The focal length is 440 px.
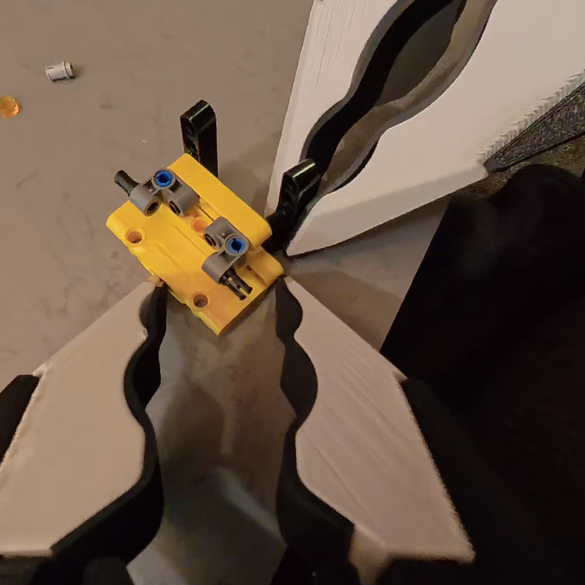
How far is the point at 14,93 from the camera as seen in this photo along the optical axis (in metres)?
0.169

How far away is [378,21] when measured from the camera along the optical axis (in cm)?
12.0

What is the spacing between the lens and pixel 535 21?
104mm

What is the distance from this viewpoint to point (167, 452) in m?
0.131

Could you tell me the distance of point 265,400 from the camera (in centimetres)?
14.2

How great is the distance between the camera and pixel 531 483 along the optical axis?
0.499 feet

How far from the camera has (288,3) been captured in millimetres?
204

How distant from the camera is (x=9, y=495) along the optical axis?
61 mm

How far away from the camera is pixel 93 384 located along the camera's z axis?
8.5 cm
